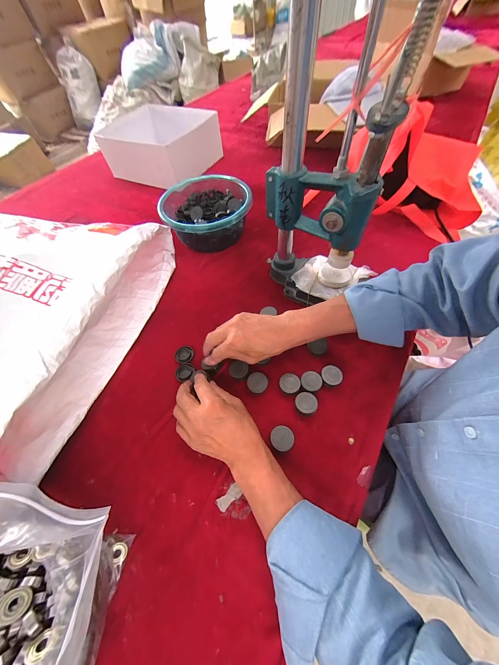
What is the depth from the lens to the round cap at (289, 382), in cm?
36.0
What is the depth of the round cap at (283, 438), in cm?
32.0
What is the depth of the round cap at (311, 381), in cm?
35.8
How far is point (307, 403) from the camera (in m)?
0.334
